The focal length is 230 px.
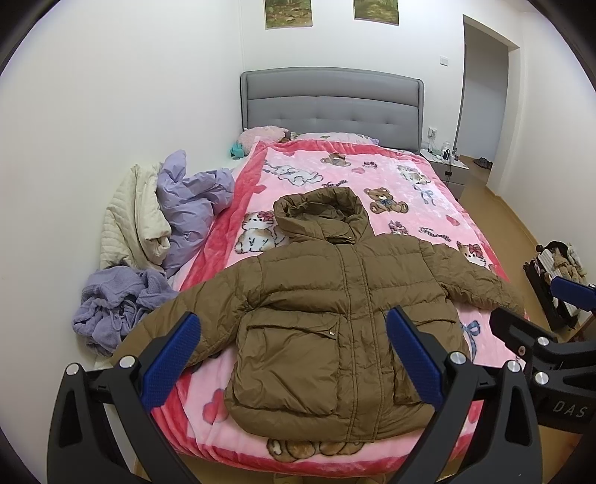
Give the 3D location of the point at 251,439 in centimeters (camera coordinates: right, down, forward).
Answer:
(-9.1, 39.7, 35.9)

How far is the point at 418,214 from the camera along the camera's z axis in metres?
0.889

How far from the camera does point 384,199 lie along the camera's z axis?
3.198 feet

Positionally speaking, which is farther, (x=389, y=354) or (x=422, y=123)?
(x=422, y=123)

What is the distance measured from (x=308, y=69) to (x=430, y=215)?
1.574m

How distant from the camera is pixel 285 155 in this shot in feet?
4.703

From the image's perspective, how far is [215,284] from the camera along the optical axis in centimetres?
54.3

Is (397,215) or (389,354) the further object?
(397,215)

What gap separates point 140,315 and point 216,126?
1.272 meters

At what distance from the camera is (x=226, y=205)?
0.871 m

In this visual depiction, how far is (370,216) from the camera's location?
2.865 ft

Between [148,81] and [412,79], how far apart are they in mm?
1971

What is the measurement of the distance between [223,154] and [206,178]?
33.97 inches

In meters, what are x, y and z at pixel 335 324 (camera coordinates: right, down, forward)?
(0.088, 0.157, 0.475)

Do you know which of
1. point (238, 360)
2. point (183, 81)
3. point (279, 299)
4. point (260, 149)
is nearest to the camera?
point (238, 360)

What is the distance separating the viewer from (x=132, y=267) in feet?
1.865

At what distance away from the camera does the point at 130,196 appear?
0.577m

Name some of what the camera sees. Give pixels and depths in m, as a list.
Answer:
- grey headboard [332,104]: 1.604 m
- pink bear-print blanket [373,175]: 1.170 m
- brown hooded puffer jacket [317,317]: 0.487 m
- nightstand [444,166]: 1.572 m
